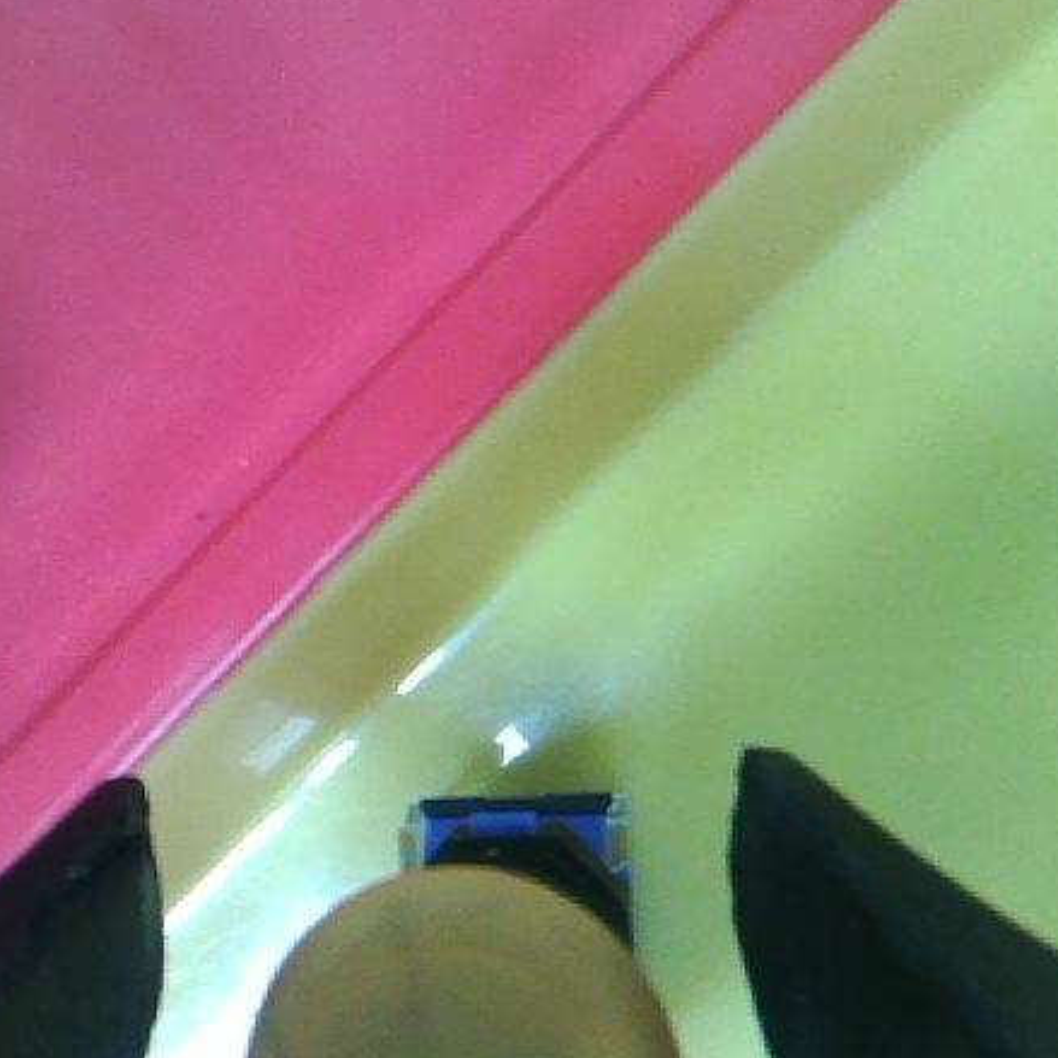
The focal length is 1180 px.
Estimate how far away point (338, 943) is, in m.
0.10
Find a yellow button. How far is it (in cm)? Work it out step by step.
Pixel: (468, 1008)
Opposite edges: (263, 1002), (659, 1002)
Apparent size = 659 − 263 = 396 px
True size ≈ 3.4 cm
Depth = focal length × true size / apparent size = 1180 × 3.4 / 396 = 10.1 cm
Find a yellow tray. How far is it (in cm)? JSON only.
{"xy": [921, 466], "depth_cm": 16.9}
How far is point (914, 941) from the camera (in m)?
0.08
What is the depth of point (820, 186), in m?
0.16
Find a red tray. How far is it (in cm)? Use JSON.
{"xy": [153, 273], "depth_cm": 19.1}
